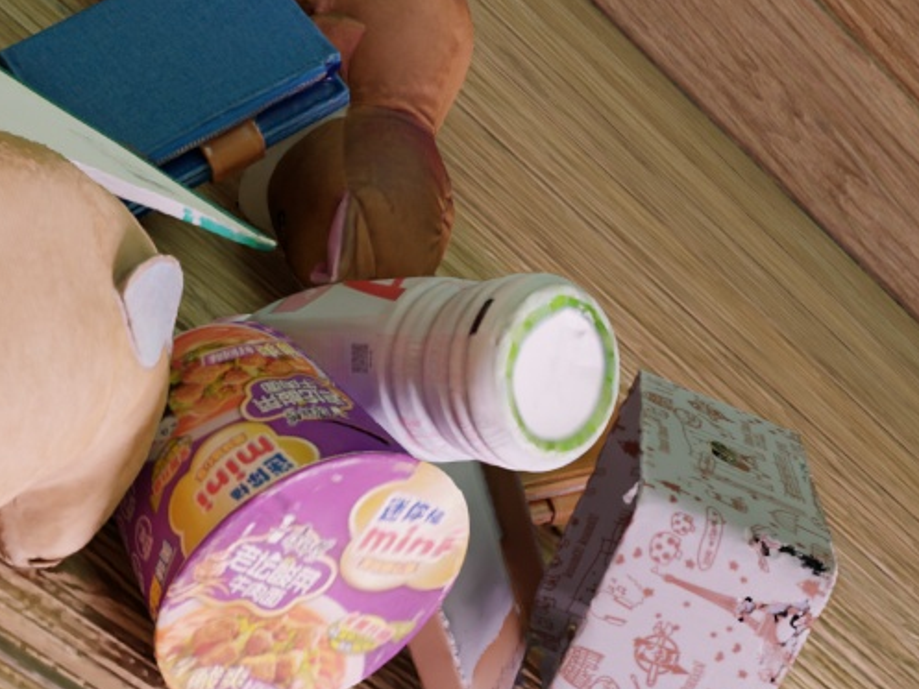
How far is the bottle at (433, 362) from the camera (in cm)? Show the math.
Edges: (245, 318), (604, 310)
Real size ≈ 13.6 cm
Size in pixels = sqrt((604 - 245)^2 + (318 - 310)^2) = 359 px
Focal length ≈ 1700 px
Distance from the camera = focal length * real size / size in pixels = 1700 * 13.6 / 359 = 64.4 cm
